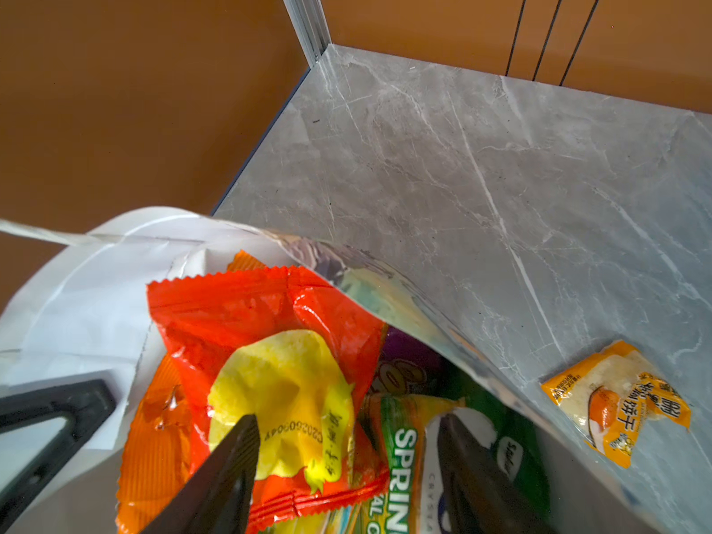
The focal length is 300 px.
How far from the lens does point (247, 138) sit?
20.59 inches

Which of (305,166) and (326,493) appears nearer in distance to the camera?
(326,493)

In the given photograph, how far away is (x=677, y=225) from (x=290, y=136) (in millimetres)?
501

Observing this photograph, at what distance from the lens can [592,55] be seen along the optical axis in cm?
37.9

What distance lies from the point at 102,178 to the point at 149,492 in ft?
1.271

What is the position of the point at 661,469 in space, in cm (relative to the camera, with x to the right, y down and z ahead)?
(25.6, 15.9, 26.2)

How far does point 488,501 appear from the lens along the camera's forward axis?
0.065m

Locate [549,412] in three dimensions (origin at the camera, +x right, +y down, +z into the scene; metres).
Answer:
(0.184, 0.129, 0.293)

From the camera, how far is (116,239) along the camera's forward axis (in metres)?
0.112

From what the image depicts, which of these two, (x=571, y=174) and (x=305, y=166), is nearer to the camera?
(x=571, y=174)

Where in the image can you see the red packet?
[254,314]

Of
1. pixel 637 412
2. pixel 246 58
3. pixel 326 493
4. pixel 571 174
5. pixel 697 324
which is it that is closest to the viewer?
pixel 326 493

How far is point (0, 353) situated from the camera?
11.3cm

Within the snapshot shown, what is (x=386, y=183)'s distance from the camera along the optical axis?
418 mm

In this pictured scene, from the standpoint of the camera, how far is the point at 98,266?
4.58 inches

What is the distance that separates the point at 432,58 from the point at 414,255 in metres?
0.327

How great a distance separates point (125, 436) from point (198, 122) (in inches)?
16.89

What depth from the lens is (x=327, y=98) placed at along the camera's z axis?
19.59 inches
